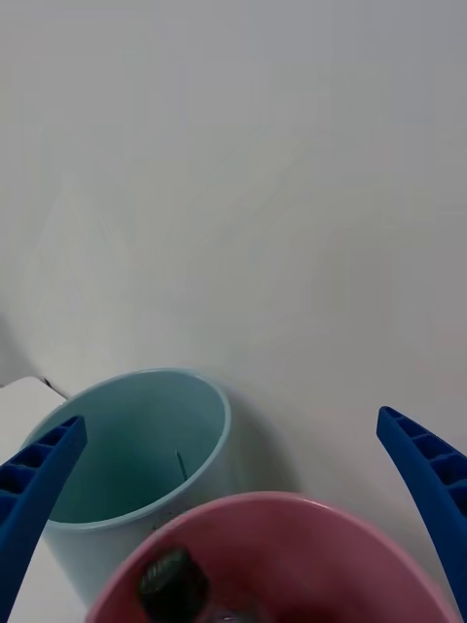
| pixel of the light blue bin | (136,458) |
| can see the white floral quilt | no |
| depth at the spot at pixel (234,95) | 22 centimetres |
